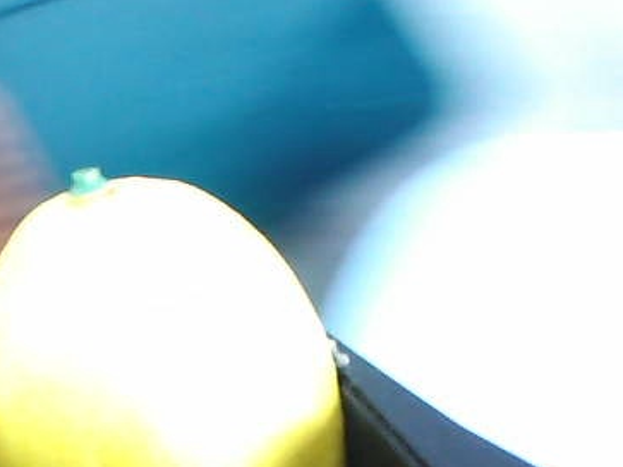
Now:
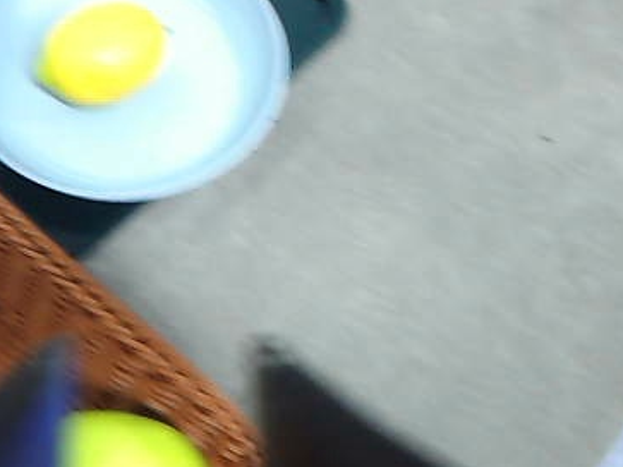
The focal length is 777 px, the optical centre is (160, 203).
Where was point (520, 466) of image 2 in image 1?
out of view
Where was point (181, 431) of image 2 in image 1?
out of view
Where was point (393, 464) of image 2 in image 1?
on the gripper
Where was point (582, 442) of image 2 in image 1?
out of view
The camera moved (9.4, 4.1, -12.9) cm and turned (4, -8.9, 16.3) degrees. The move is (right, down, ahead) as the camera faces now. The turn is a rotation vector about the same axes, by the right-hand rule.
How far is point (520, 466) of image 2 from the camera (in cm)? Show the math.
Match in image 1: out of view, so can't triangulate
Depth ≈ 39.6 cm
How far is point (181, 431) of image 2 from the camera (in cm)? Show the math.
Match in image 1: out of view, so can't triangulate
Depth ≈ 35.2 cm
